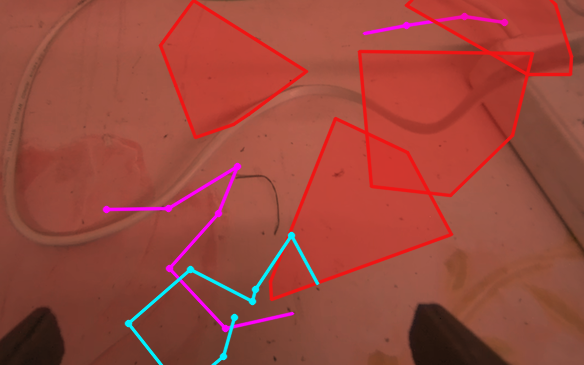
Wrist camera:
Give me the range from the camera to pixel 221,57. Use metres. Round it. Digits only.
0.20
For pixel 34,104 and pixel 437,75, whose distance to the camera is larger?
pixel 437,75
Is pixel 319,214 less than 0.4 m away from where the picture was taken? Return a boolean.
True
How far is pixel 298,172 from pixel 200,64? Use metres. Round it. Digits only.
0.08
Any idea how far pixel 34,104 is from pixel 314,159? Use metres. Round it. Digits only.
0.14
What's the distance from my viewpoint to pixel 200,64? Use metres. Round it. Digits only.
0.20
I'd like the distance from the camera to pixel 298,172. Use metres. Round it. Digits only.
0.18
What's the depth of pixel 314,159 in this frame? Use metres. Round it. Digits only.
0.19
